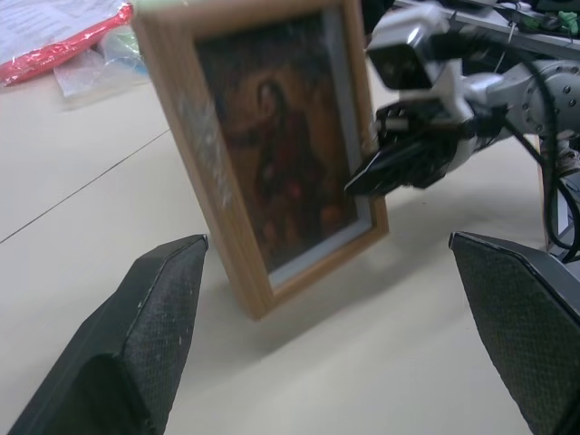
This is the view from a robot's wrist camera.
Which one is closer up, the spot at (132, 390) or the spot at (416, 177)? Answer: the spot at (132, 390)
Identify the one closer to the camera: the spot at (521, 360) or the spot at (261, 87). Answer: the spot at (521, 360)
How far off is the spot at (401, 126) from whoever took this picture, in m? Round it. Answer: roughly 0.23 m
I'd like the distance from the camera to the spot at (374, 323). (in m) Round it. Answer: roughly 0.25 m
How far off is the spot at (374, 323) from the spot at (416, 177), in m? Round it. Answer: roughly 0.10 m
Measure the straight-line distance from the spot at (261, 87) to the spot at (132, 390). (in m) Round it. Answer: roughly 0.16 m
